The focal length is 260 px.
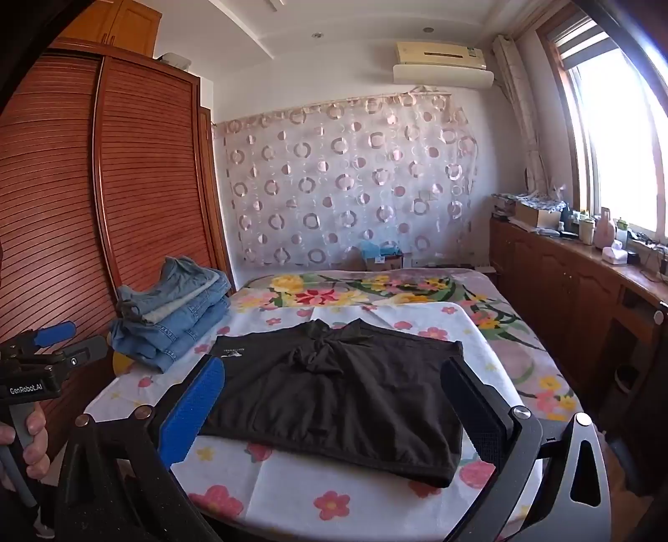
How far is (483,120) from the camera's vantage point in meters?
1.480

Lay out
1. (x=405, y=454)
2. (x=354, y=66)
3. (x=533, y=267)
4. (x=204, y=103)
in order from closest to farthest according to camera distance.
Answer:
(x=405, y=454)
(x=533, y=267)
(x=354, y=66)
(x=204, y=103)

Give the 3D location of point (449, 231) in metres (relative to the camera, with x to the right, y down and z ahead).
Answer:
(0.907, -0.413, 1.824)

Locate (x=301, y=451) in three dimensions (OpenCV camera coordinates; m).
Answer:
(-0.021, 0.122, 0.167)

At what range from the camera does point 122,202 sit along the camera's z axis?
78.6 centimetres

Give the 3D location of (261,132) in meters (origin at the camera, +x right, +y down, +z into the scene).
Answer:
(-0.574, -1.300, 1.913)

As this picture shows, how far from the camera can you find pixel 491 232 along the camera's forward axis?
1758mm

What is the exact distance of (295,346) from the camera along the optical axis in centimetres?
30.5

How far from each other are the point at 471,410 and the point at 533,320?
1.697 m

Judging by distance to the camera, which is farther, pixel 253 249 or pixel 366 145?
pixel 253 249

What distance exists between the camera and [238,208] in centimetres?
218.3

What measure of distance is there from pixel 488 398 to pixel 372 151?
6.673ft

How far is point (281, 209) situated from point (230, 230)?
21.65 inches

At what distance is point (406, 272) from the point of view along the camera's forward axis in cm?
137.5

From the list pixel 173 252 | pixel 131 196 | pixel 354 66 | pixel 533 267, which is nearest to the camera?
pixel 131 196

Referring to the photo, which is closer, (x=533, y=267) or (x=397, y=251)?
(x=533, y=267)

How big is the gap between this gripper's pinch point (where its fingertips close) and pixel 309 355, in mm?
158

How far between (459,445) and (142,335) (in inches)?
14.67

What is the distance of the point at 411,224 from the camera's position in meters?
1.894

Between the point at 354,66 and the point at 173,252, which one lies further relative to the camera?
the point at 354,66

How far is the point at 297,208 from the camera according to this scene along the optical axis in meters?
2.059

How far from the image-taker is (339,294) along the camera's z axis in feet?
3.957

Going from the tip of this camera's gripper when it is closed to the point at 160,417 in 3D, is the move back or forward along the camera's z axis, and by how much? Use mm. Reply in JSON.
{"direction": "back", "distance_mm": 70}

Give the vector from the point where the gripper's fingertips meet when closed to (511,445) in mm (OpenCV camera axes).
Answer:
(50, 9, -78)

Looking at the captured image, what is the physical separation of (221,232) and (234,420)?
2343 millimetres

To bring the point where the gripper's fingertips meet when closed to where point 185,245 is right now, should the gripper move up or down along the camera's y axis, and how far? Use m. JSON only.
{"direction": "up", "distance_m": 0.245}

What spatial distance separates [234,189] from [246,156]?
0.310 metres
